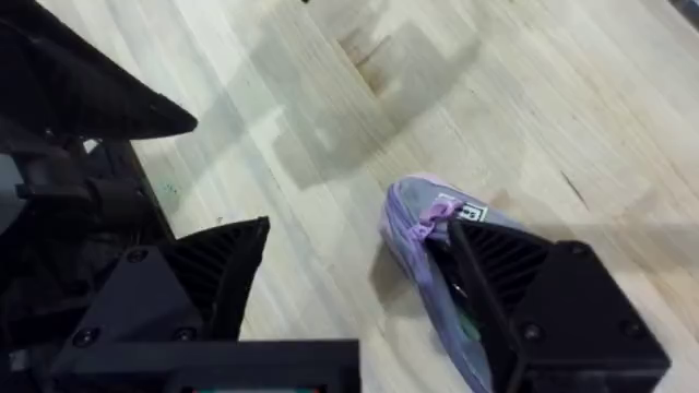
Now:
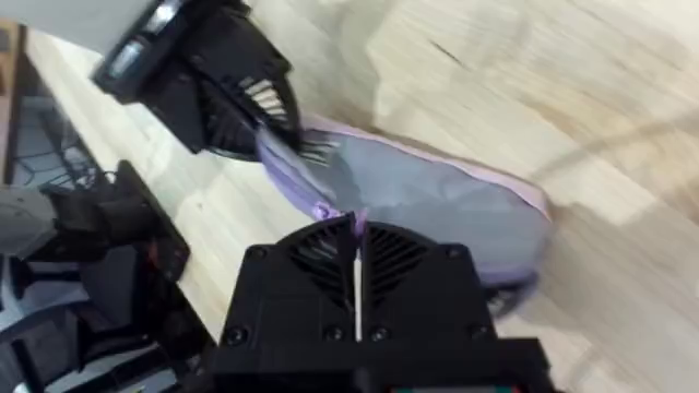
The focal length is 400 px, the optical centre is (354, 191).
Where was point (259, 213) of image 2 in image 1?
[301, 254]
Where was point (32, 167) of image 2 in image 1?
out of view
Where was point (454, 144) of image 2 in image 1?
hidden
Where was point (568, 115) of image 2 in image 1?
[669, 283]
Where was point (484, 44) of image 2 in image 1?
[611, 196]
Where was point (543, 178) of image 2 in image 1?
hidden
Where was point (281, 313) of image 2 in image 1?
on the gripper
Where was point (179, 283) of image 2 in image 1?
hidden
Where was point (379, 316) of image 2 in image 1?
on the gripper
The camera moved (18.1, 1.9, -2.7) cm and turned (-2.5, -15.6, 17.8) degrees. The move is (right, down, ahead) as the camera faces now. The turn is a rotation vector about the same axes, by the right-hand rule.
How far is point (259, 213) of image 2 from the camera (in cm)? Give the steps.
Match in image 1: (301, 254)
Lens distortion: small
Without the rotation = (301, 254) rotated by (2.5, 15.6, -17.8) degrees = (428, 233)
Shift in x = 428 - 259 = 169 px
Pixels from centre = 428 - 354 = 74 px
Depth = (focal length * move right - pixels from centre * move ahead) / shift = (400 * 18.1 - 74 * (-2.7)) / 169 = (7240 - (-199.8)) / 169 = 7439.8 / 169 = 44.0 cm
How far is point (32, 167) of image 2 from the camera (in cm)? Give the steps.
Match in image 1: out of view, so can't triangulate
Depth by eye: about 241.5 cm
